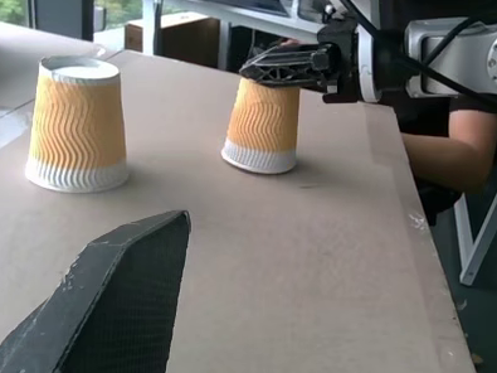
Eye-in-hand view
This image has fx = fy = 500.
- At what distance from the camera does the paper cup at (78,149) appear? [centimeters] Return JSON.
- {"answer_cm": 35.0}
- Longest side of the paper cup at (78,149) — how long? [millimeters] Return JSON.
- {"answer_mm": 101}
